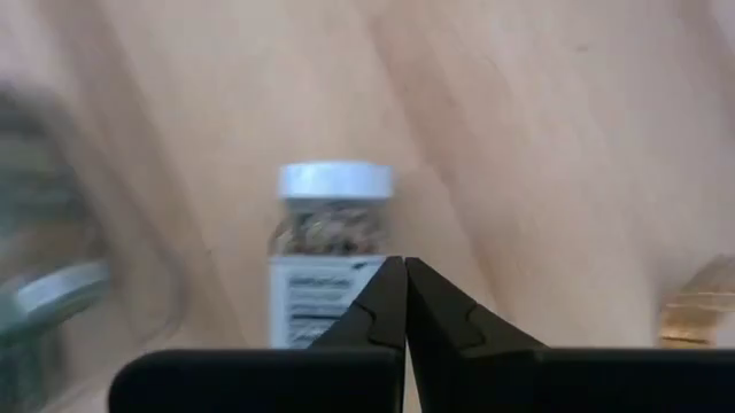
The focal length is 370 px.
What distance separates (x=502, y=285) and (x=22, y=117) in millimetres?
237

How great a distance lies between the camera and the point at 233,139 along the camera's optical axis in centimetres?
17.1

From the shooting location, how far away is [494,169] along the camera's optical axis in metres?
0.17

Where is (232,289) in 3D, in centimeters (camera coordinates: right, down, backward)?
(-6.4, 3.7, -17.2)

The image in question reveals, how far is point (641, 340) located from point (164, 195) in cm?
22.6

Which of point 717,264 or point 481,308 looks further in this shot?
point 717,264

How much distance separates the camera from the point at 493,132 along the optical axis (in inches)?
6.51

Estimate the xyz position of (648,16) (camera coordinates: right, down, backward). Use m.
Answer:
(0.122, -0.085, -0.161)

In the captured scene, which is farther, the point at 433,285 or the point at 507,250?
the point at 507,250

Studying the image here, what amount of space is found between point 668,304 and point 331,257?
5.99 inches

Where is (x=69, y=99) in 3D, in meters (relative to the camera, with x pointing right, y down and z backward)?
(-0.142, -0.052, -0.173)

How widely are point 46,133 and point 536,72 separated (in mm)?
229

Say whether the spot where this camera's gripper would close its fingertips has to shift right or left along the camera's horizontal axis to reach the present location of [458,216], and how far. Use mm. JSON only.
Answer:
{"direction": "right", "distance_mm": 29}

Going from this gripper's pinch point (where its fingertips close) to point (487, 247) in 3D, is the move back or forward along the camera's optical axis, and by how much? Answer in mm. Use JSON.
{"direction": "forward", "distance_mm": 57}

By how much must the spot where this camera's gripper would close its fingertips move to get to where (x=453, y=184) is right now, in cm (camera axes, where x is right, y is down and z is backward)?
(2.7, -3.1, -5.7)

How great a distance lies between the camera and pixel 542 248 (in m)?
0.17

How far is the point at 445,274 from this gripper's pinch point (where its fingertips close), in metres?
0.06

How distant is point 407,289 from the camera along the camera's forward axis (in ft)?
0.28

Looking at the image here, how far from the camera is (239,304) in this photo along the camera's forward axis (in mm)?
172

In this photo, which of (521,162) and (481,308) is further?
(521,162)

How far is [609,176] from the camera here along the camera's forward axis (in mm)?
164

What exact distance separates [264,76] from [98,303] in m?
0.13

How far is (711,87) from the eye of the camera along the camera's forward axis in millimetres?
161

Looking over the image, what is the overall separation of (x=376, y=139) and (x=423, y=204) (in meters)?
0.04

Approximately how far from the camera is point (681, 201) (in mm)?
162
